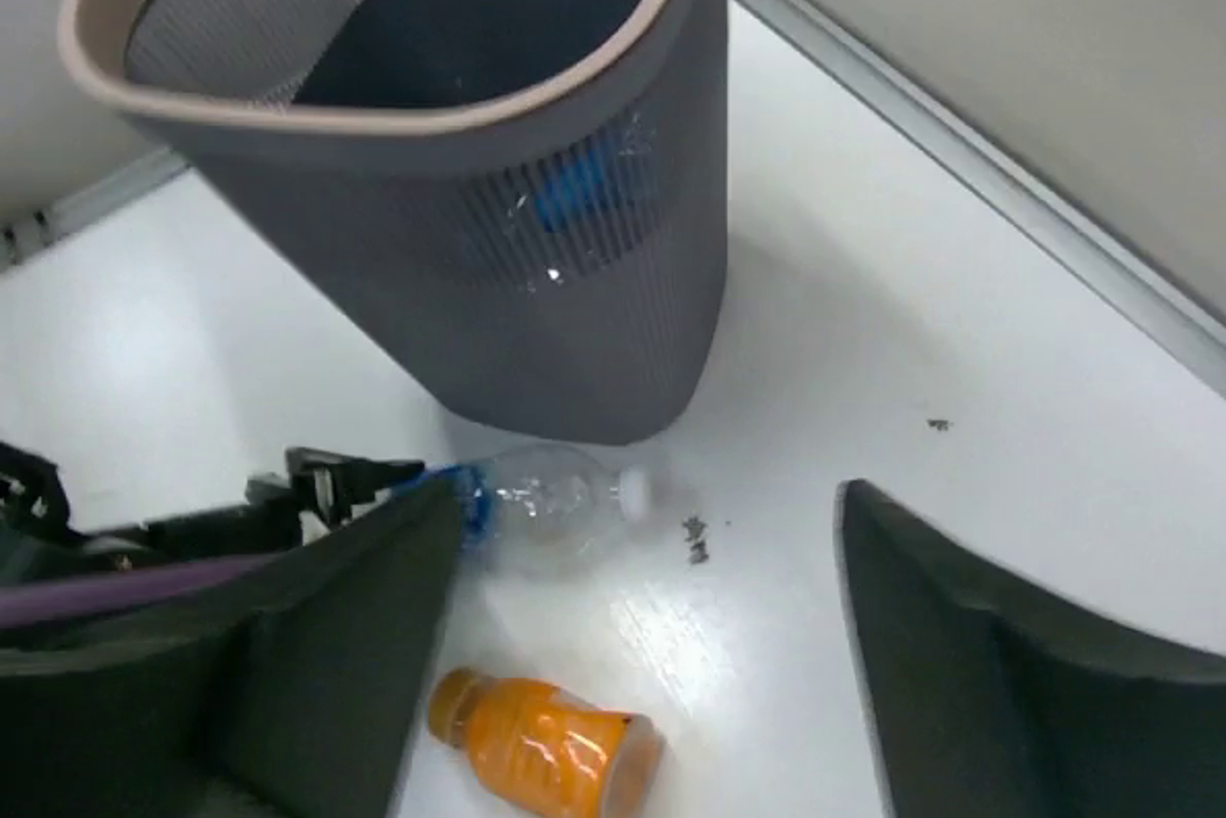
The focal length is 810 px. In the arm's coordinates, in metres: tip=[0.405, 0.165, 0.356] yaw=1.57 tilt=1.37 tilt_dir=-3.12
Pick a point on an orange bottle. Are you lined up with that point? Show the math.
Orange bottle: at (573, 763)
Going straight down, the gripper lands at: (740, 720)
Gap right in the image ≈ -0.078 m
Gap up in the image ≈ -0.026 m
Image right, in the arm's axes = (cos(yaw), sin(yaw)) = (cos(1.57), sin(1.57)) = (0.001, 1.000)
Image up, in the arm's axes = (-sin(yaw), cos(yaw)) = (-1.000, 0.001)
Move = gap right · image right + gap up · image up = -0.078 · (0.001, 1.000) + (-0.026) · (-1.000, 0.001) = (0.026, -0.078) m
Goal = tip + move = (0.405, 0.165) + (0.026, -0.078) = (0.431, 0.087) m
Length of the move = √(0.026² + (-0.078)²) = 0.082 m
Lined up (within 0.02 m)? 0.082 ≥ 0.02, so no
